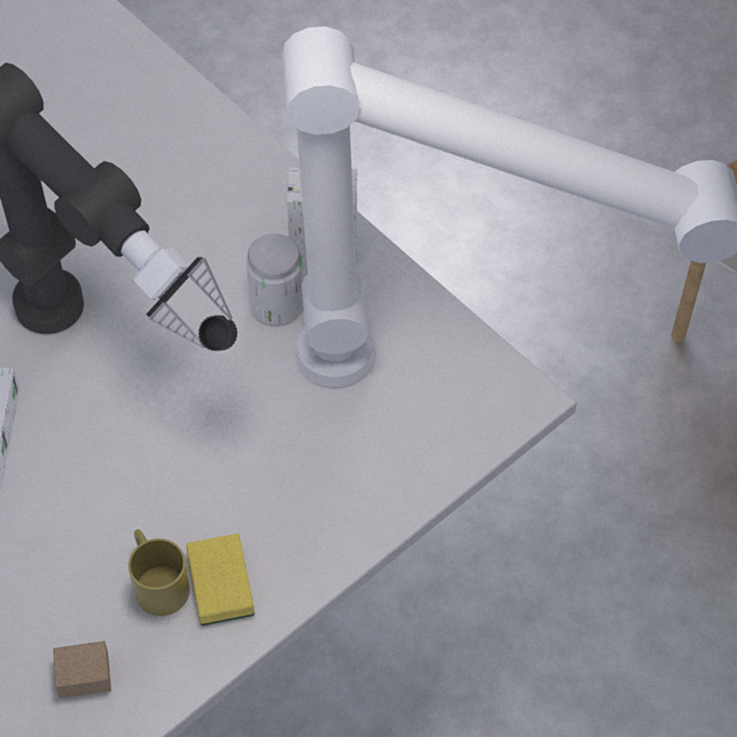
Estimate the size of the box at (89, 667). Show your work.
Physical span ≈ 6.8 cm
Opposite edges: (55, 673), (108, 665)
Span in the image = √((108 − 55)² + (673 − 665)²) = 54 px
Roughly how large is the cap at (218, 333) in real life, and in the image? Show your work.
Physical span ≈ 4.5 cm
Opposite edges: (218, 315), (218, 350)
Span in the image = 350 − 315 = 35 px
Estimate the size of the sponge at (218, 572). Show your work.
Physical span ≈ 11.6 cm
Opposite edges: (212, 538), (228, 621)
Span in the image = √((228 − 212)² + (621 − 538)²) = 85 px
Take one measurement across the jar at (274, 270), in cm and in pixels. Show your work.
Physical span ≈ 13.9 cm
Opposite edges: (274, 233), (274, 323)
Span in the image = 323 − 233 = 90 px
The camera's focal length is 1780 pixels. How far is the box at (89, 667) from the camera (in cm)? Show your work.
Distance = focal length × physical span / span in the image = 1780 × 6.8 / 54 = 224.1 cm
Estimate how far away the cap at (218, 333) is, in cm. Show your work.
Distance = focal length × physical span / span in the image = 1780 × 4.5 / 35 = 228.9 cm
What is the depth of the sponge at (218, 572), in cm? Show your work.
Distance = focal length × physical span / span in the image = 1780 × 11.6 / 85 = 242.9 cm
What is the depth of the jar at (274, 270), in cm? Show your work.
Distance = focal length × physical span / span in the image = 1780 × 13.9 / 90 = 274.9 cm
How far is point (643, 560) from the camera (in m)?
3.16
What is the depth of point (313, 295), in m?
2.45
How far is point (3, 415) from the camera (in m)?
2.48
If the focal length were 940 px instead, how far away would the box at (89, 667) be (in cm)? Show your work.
Distance = focal length × physical span / span in the image = 940 × 6.8 / 54 = 118.4 cm
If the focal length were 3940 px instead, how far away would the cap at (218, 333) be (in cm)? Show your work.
Distance = focal length × physical span / span in the image = 3940 × 4.5 / 35 = 506.6 cm
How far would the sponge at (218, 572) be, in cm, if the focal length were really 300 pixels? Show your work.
Distance = focal length × physical span / span in the image = 300 × 11.6 / 85 = 40.9 cm
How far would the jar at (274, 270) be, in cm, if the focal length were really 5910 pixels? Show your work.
Distance = focal length × physical span / span in the image = 5910 × 13.9 / 90 = 912.8 cm
